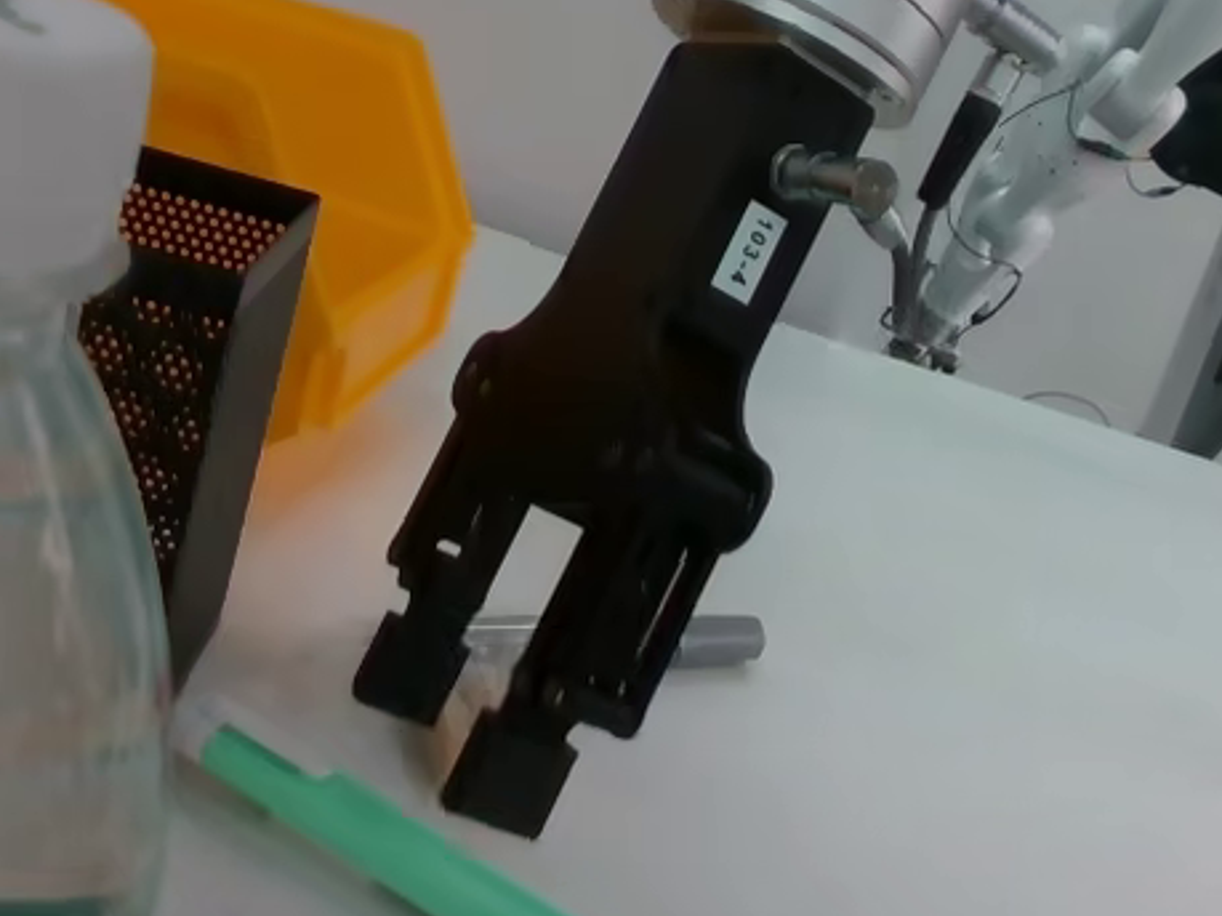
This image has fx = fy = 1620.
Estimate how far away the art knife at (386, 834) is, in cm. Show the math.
Physical span: about 1.5 cm
Edges: (362, 872), (402, 810)
Span in pixels = sqrt((402 - 362)^2 + (872 - 810)^2) = 74 px
Depth = focal length * physical span / span in pixels = 1620 * 1.5 / 74 = 32.8 cm
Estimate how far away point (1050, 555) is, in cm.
58.3
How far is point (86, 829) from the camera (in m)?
0.133
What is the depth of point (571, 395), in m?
0.339
